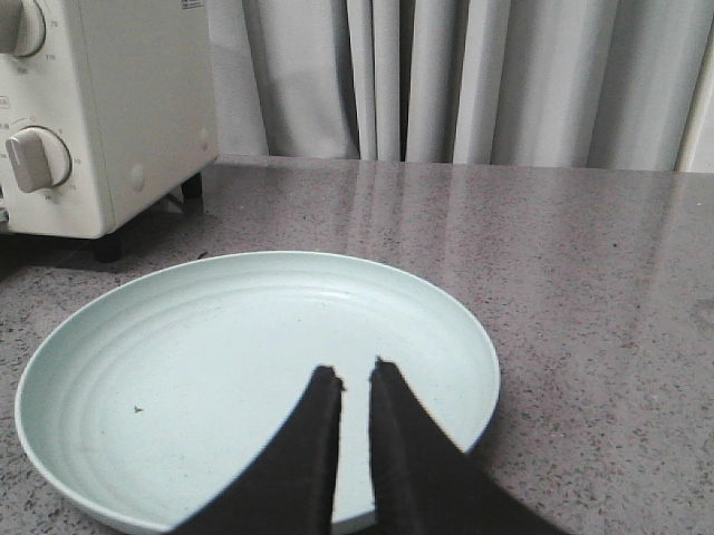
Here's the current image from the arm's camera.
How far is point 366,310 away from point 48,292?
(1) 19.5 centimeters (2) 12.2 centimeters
1
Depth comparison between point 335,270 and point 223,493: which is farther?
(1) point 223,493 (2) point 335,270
2
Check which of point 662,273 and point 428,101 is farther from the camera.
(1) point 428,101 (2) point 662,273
1
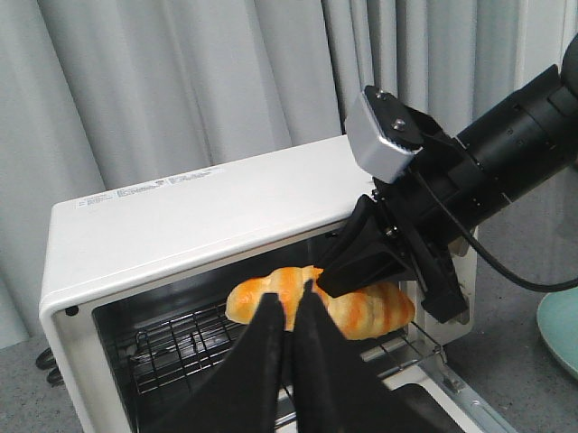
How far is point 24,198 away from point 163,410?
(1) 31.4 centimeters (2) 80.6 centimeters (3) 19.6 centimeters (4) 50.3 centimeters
1
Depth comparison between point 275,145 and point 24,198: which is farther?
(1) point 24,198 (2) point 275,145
2
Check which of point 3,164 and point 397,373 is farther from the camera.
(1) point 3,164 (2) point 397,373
1
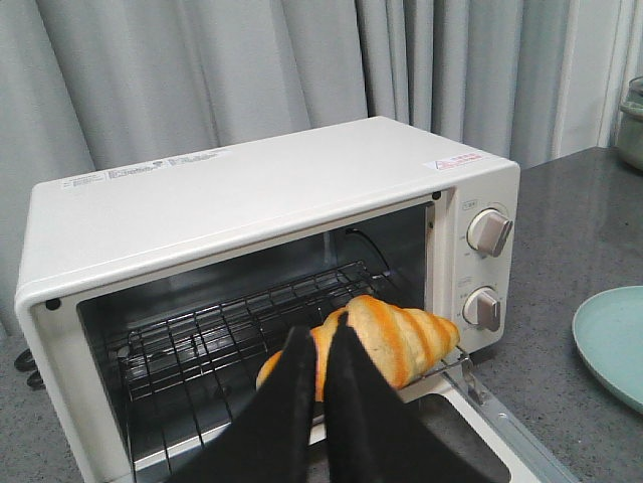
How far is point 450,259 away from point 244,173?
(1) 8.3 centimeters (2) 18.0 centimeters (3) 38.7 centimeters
2
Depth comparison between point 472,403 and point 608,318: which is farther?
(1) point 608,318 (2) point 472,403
1
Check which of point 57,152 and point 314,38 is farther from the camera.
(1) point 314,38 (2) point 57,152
1
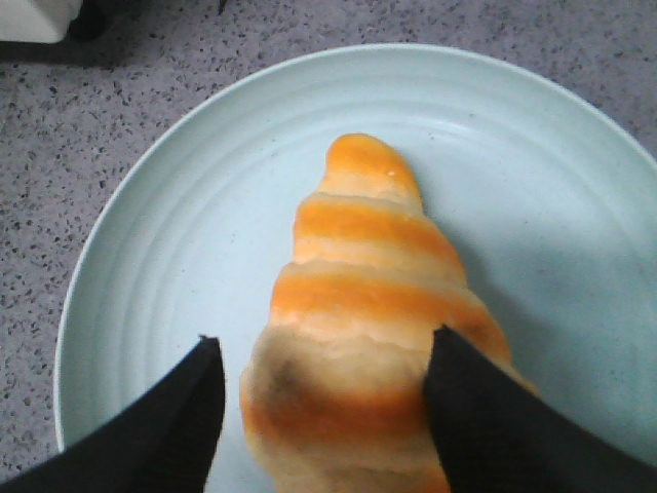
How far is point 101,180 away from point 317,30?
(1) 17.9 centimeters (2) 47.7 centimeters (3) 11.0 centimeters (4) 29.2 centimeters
3
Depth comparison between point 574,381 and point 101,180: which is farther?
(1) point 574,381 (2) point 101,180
2
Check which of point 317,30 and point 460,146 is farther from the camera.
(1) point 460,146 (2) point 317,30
2
